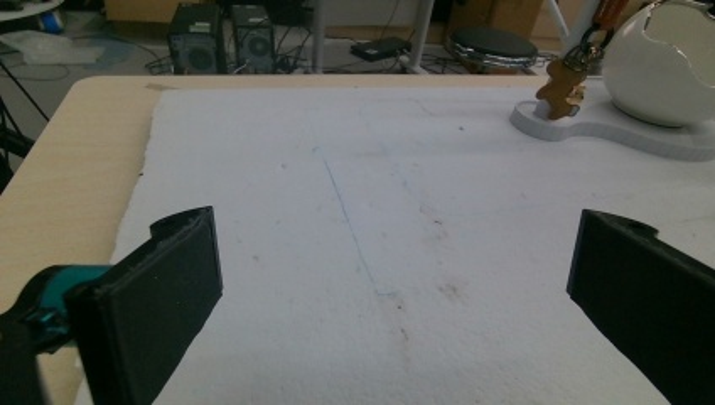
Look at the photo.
Give the depth of the charm located at (562, 86) relative to the camera.
33.6 cm
Can you estimate how far point (695, 56) is from the charm located at (562, 86)?
19.6 cm
Pick the nearer of point (466, 255) and point (333, 372).
point (333, 372)
how far is point (321, 299) from point (449, 380) in real life
7.4 cm
Now find how far point (34, 220) is from point (466, 255).
28.1 cm
Let me know the depth of point (695, 56).
39.7 cm
